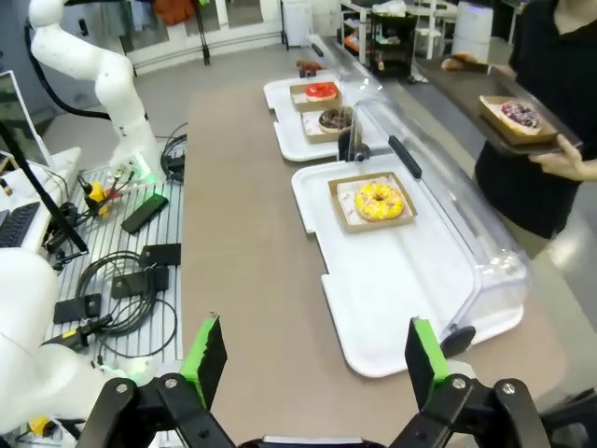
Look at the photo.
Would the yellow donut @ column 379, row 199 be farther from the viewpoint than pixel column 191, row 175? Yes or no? no
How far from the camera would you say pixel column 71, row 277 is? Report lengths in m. It's 0.778 meters away.
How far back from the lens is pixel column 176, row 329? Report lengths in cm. Roughly 67.1 centimeters from the viewpoint.
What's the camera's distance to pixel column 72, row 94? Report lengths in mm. Maybe 3222 millimeters.
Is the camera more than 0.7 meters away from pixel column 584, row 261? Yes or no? yes
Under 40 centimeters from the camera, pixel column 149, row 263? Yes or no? no
